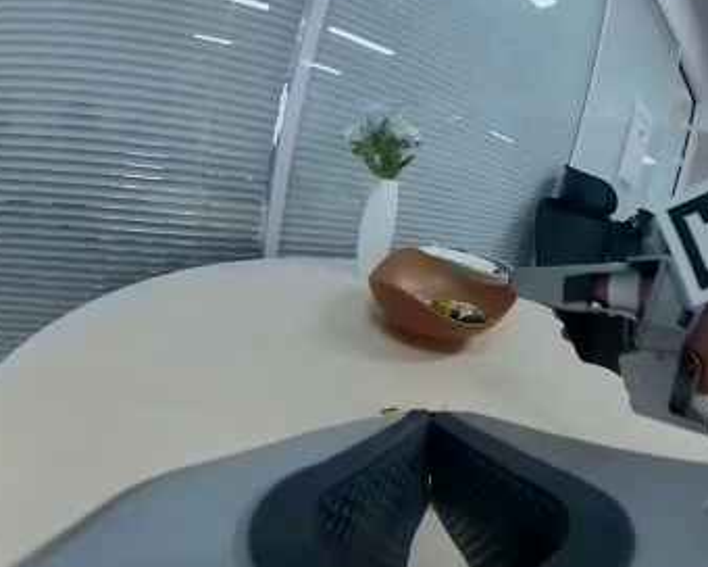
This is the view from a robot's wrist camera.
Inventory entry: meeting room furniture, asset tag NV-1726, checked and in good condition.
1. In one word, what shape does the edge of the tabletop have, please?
Curved
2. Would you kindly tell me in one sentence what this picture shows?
A gripper is held over a pale table with a brown bowl and a white vase of flowers, in front of glass panels with blinds, while another gripper reaches in from the right.
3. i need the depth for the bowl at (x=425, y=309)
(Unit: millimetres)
about 379 mm
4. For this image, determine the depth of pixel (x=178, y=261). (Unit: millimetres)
about 684 mm
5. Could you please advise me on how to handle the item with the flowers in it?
Grip it gently around the middle and keep it upright so that it doesn't tip over.
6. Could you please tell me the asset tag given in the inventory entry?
The asset tag is NV-1726.
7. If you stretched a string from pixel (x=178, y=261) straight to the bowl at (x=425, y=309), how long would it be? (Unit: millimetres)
about 573 mm
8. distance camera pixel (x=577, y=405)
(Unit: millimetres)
about 326 mm
